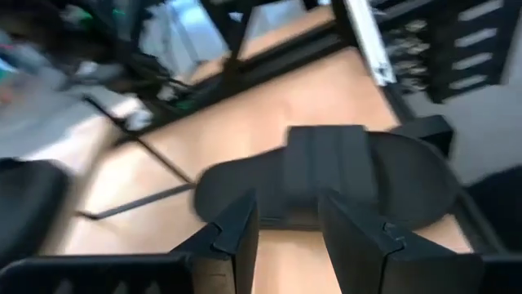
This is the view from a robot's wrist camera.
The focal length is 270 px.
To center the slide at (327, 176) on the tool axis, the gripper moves 4 centimetres right and 4 centimetres down.
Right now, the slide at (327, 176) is 11 centimetres from the gripper tips.
